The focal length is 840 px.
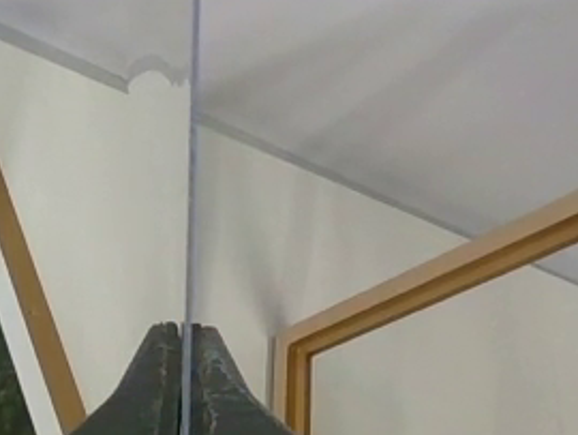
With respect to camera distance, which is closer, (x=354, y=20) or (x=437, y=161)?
(x=354, y=20)

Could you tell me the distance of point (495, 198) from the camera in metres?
0.82

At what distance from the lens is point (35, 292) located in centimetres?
53.5

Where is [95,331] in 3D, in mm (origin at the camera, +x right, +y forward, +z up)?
(-131, 552, -77)

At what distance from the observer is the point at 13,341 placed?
50.8 cm

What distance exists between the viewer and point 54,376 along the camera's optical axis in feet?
1.69

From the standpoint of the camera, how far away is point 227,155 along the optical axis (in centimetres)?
70.6

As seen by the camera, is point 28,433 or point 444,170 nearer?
point 28,433

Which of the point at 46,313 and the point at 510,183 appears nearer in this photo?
the point at 46,313

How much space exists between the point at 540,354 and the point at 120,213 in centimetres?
44.6

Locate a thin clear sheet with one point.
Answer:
(193, 50)

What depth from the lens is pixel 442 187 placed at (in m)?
0.81

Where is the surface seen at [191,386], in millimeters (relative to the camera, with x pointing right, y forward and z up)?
(-13, 112, -23)

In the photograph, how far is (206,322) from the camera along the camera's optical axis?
0.61 m

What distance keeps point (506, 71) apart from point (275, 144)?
0.20 meters

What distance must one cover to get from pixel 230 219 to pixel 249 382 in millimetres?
136

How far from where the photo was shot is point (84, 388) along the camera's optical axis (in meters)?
0.53

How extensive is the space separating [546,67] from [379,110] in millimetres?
132
